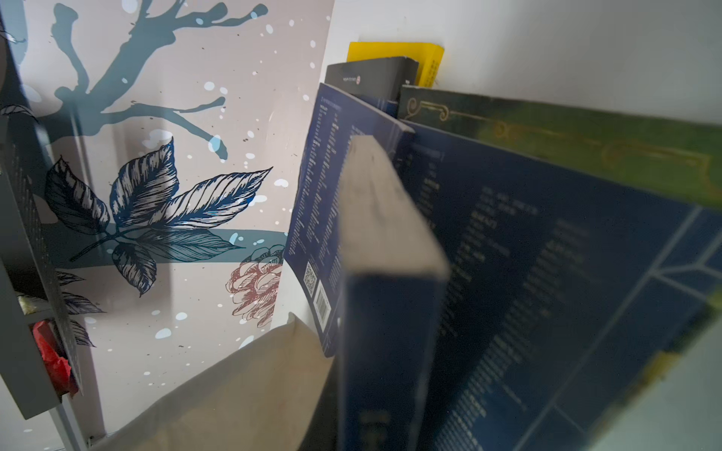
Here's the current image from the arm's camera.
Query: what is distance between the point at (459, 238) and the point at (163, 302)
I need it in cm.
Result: 68.3
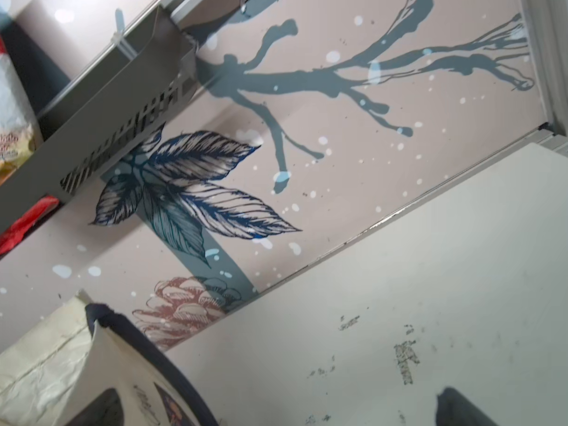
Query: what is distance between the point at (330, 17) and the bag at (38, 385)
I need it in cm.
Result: 53.3
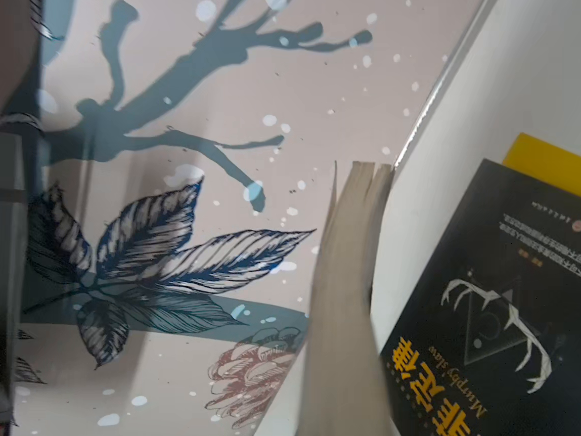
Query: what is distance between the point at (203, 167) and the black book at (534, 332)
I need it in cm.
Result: 36.1
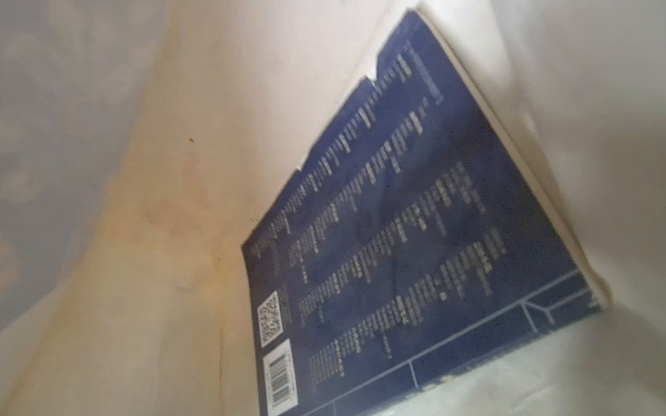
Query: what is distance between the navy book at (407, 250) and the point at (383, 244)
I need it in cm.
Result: 1.2
